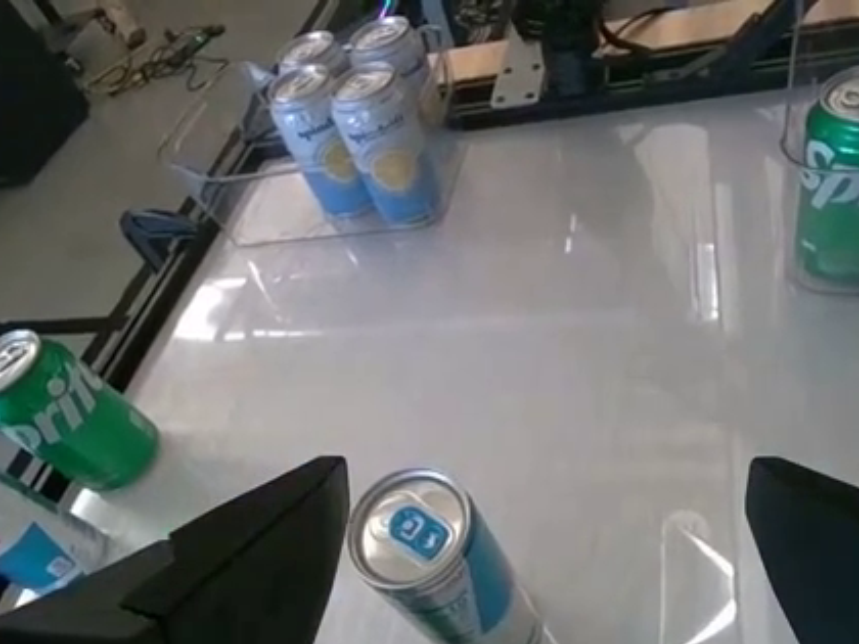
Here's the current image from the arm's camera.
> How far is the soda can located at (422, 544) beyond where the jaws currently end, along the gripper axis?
~0.118m
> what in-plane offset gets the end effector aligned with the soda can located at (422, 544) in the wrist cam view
0.039m left and 0.091m down
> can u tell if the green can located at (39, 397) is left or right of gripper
Left
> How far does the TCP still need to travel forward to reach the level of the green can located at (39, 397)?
~0.284m
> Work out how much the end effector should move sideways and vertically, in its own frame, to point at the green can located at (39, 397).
0.299m left and 0.099m down
